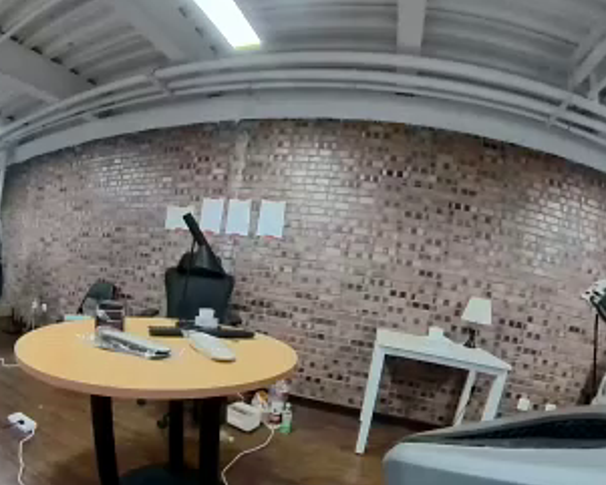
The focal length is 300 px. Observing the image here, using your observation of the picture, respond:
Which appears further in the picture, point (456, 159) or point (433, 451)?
point (456, 159)

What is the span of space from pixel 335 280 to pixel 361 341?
0.52m

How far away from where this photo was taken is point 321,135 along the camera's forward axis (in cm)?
261.1

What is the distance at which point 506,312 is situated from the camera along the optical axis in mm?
2029

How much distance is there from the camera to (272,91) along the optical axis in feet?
9.13

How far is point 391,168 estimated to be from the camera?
2.43 meters

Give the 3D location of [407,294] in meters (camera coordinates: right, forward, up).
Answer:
(0.799, 2.227, -0.371)

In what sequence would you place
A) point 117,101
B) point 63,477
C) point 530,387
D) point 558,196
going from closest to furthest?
1. point 63,477
2. point 530,387
3. point 558,196
4. point 117,101

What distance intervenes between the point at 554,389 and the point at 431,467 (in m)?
2.82

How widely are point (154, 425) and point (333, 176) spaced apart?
89.14 inches

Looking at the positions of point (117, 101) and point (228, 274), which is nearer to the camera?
point (228, 274)

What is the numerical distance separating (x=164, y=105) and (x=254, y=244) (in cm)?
185.6

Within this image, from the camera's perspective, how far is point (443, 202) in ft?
7.52

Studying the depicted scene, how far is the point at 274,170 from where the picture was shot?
2654 millimetres

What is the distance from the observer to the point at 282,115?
271.8 centimetres

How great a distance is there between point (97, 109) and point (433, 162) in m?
3.33

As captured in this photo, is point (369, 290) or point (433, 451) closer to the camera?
point (433, 451)

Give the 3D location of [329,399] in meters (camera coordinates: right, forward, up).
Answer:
(0.217, 2.209, -1.254)

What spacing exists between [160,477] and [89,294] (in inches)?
95.11

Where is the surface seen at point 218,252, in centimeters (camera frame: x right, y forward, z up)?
(-73.6, 265.1, -7.0)

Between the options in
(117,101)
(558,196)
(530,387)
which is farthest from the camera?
(117,101)

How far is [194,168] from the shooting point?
112.52 inches

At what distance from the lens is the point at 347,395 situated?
218.4 cm
